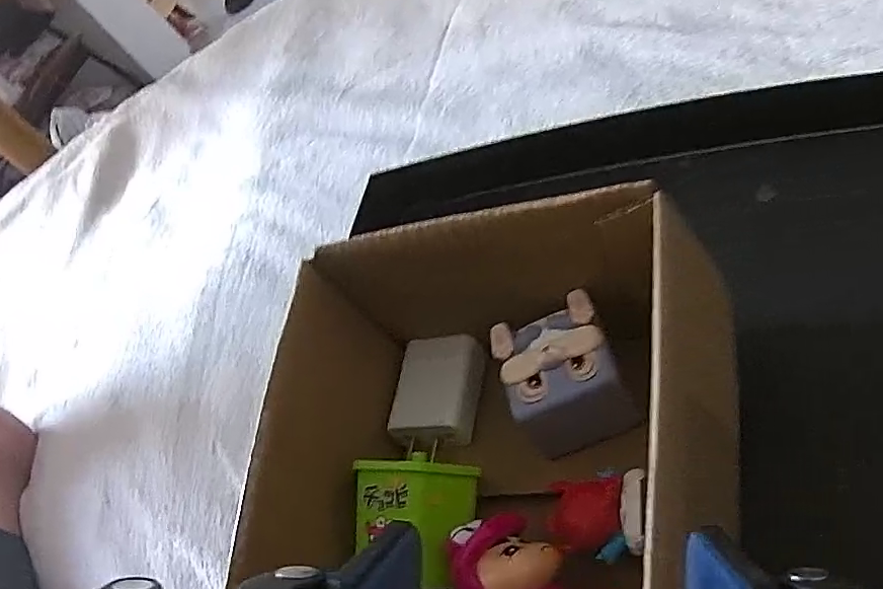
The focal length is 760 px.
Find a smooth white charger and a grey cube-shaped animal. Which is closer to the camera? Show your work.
Smooth white charger: pixel (435, 389), depth ≈ 31.6 cm
Grey cube-shaped animal: pixel (567, 389), depth ≈ 26.9 cm
Compare the depths: 26.9 < 31.6
Answer: grey cube-shaped animal
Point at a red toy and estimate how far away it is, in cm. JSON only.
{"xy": [592, 511], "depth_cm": 26.2}
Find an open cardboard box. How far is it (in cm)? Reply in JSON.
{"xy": [694, 399], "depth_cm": 22.0}
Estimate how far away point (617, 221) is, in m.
0.246
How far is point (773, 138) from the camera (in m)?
0.335
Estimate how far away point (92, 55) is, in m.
1.479
